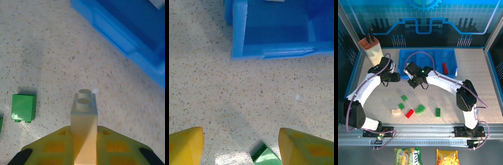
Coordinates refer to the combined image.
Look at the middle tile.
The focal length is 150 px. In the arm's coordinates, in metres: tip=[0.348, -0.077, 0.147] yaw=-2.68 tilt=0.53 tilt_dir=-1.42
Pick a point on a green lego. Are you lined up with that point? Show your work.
Green lego: pixel (266, 158)
Spot straight below the gripper: (226, 106)
Gap right in the image ≈ 0.061 m
Gap up in the image ≈ -0.080 m
Image right, in the arm's axes = (cos(yaw), sin(yaw)) = (cos(-2.68), sin(-2.68)) = (-0.895, -0.445)
Image up, in the arm's axes = (-sin(yaw), cos(yaw)) = (0.445, -0.895)
Move = gap right × image right + gap up × image up = 0.061 × (-0.895, -0.445) + (-0.080) × (0.445, -0.895) = (-0.090, 0.044) m
Goal = tip + move = (0.348, -0.077) + (-0.090, 0.044) = (0.258, -0.033) m
Distance to move = √((-0.090)² + 0.044²) = 0.100 m
Lined up (within 0.02 m)? 0.100 ≥ 0.02, so no
